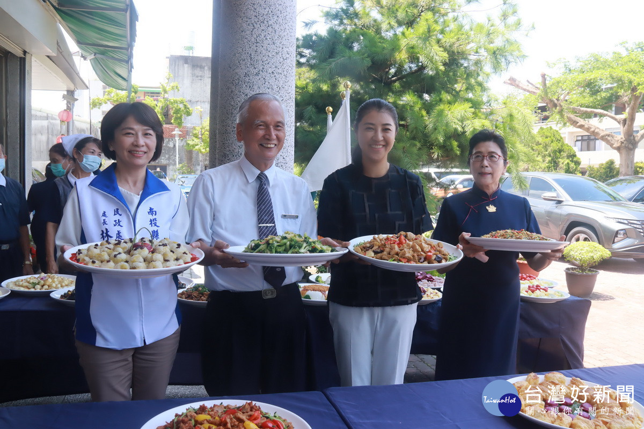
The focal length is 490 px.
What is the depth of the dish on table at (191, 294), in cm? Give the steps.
Opposite edges: (177, 295), (208, 295)
Physical span ≈ 20.9 cm
Span in the image = 208 - 177 = 31 px
Depth = focal length * physical span / span in the image = 490 * 20.9 / 31 = 330.4 cm
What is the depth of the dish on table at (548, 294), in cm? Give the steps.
Opposite edges: (520, 287), (569, 297)
Physical span ≈ 38.3 cm
Span in the image = sqrt((569 - 520)^2 + (297 - 287)^2) = 50 px
Depth = focal length * physical span / span in the image = 490 * 38.3 / 50 = 375.3 cm
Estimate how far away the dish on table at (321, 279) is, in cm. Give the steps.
Opposite edges: (308, 276), (330, 279)
Physical span ≈ 18.5 cm
Span in the image = sqrt((330 - 308)^2 + (279 - 276)^2) = 22 px
Depth = focal length * physical span / span in the image = 490 * 18.5 / 22 = 412.0 cm
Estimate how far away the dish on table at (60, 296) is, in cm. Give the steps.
Opposite edges: (52, 298), (74, 298)
Physical span ≈ 13.9 cm
Span in the image = 74 - 52 = 22 px
Depth = focal length * physical span / span in the image = 490 * 13.9 / 22 = 309.6 cm
